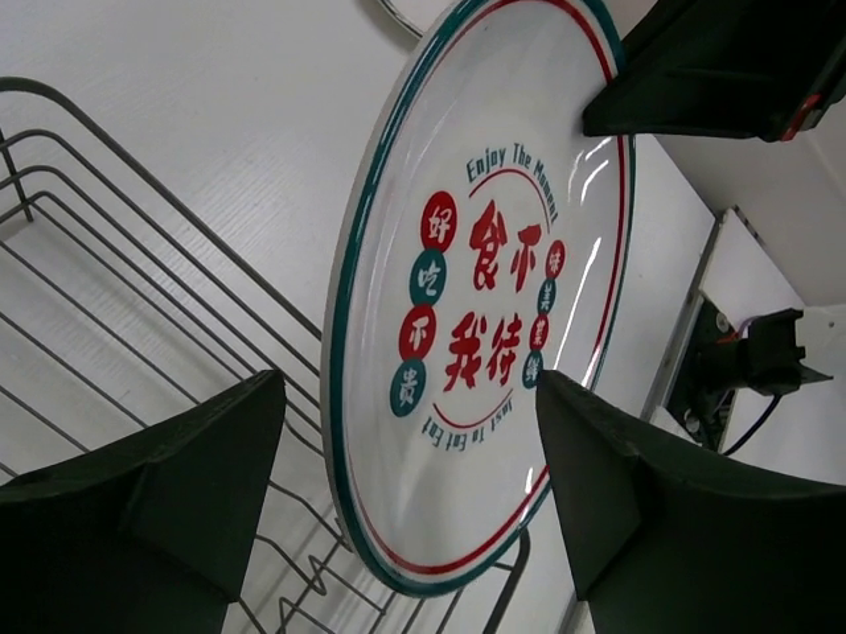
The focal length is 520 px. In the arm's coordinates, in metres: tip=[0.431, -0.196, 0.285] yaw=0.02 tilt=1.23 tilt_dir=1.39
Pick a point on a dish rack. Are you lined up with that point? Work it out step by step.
Dish rack: at (134, 316)
Spot straight below the gripper: (404, 381)
Gap right in the picture ≈ -0.076 m
Gap up in the picture ≈ 0.080 m
Picture right, in the arm's axes = (cos(yaw), sin(yaw)) = (cos(0.02), sin(0.02)) = (1.000, 0.020)
Picture up, in the arm's axes = (-sin(yaw), cos(yaw)) = (-0.020, 1.000)
Move = gap right × picture right + gap up × picture up = -0.076 × (1.000, 0.020) + 0.080 × (-0.020, 1.000) = (-0.078, 0.078) m
Target = tip + move = (0.431, -0.196) + (-0.078, 0.078) = (0.353, -0.118) m
Length of the move = √((-0.078)² + 0.078²) = 0.110 m
Lined up (within 0.02 m)? 0.110 ≥ 0.02, so no
